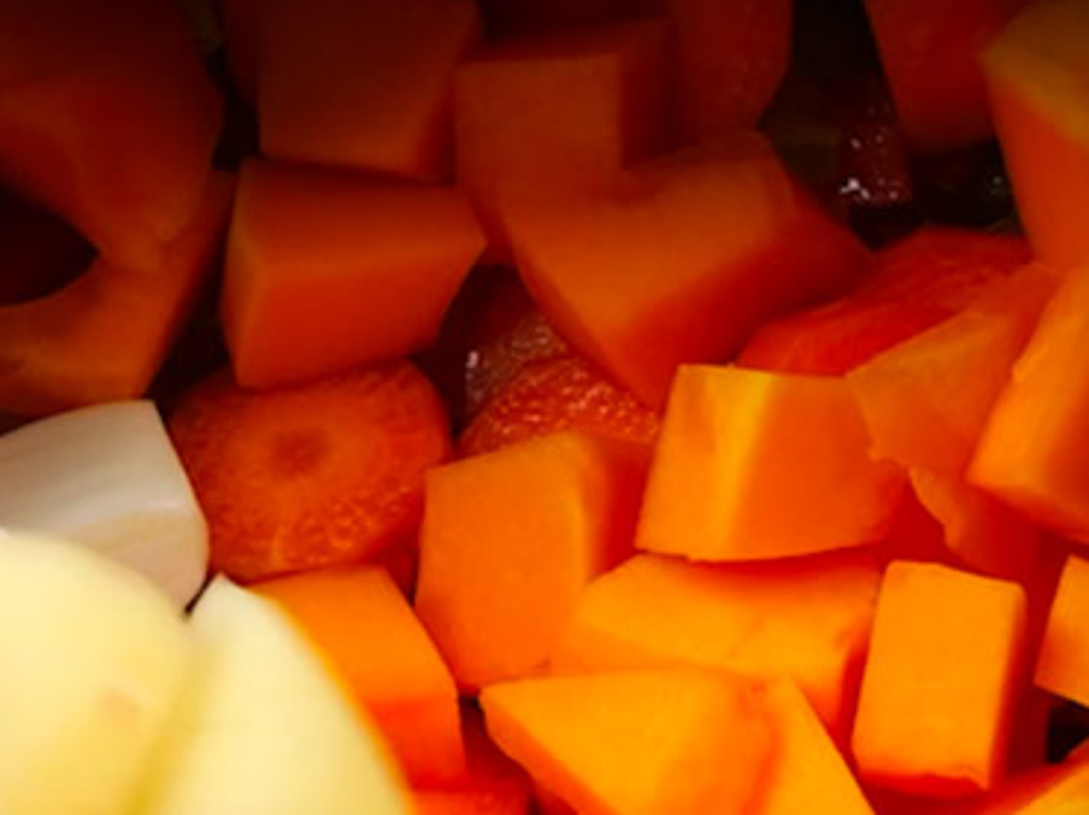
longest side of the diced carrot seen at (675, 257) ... 3.8cm
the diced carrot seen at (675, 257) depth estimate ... 50.9cm
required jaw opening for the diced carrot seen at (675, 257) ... 2.4cm
